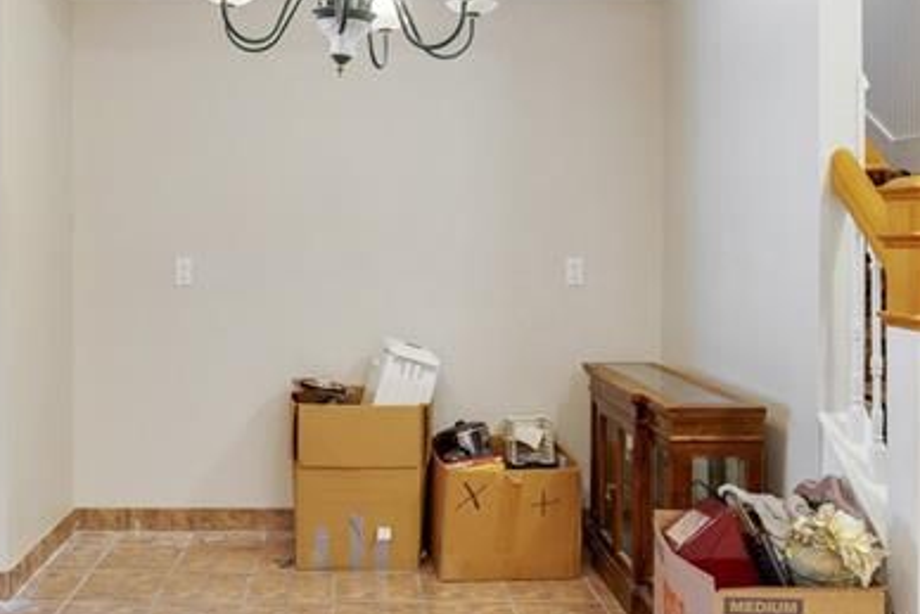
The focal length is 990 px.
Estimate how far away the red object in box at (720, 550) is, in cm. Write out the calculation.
Edge pixels: (704, 502), (738, 588)
Actual size ≈ 23.9 cm
Size in the image = √((738 − 704)² + (588 − 502)²) = 92 px
Depth = focal length × actual size / size in the image = 990 × 23.9 / 92 = 257.2 cm
